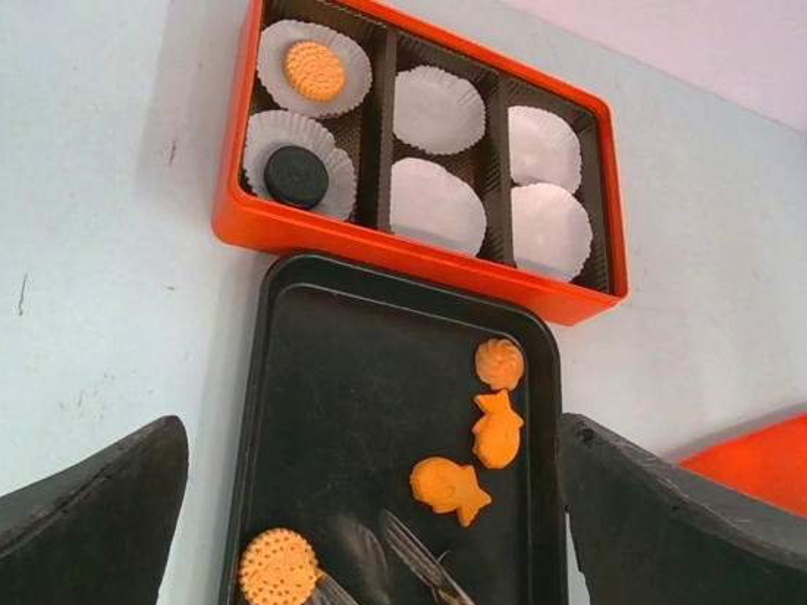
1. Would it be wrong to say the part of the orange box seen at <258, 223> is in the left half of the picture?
no
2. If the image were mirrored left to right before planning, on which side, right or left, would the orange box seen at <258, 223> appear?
right
